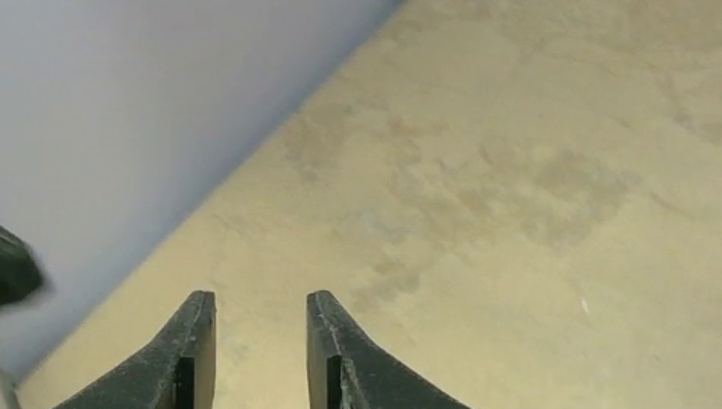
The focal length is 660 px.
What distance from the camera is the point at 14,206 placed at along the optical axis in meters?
0.628

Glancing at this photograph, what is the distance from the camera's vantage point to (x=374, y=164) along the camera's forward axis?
62.8 centimetres

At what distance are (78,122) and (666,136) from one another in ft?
1.731

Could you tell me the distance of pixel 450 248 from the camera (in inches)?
20.41

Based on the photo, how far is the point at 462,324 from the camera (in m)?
0.467

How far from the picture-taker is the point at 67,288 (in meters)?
0.688

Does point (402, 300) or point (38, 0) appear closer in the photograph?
point (402, 300)

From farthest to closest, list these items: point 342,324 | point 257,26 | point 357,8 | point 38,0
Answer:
1. point 357,8
2. point 257,26
3. point 38,0
4. point 342,324

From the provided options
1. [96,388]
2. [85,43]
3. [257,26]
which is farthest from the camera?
[257,26]

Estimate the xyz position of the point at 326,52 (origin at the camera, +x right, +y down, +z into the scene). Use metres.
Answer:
(-0.045, -0.185, 0.812)

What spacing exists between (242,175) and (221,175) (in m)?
0.058

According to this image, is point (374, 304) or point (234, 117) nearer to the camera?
point (374, 304)

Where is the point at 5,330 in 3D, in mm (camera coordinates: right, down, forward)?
(-384, 136, 657)

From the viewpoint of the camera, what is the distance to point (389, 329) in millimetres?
492

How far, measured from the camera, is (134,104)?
0.680 m

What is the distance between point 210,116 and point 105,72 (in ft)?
0.431

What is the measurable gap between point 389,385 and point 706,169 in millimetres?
443

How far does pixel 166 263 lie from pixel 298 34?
31.3 cm

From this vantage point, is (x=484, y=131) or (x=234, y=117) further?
(x=234, y=117)

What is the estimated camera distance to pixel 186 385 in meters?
0.091

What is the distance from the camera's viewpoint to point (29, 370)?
2.238 ft

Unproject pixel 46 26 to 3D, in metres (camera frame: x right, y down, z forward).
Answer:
(-0.303, -0.172, 0.603)

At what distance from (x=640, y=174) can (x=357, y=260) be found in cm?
21.7
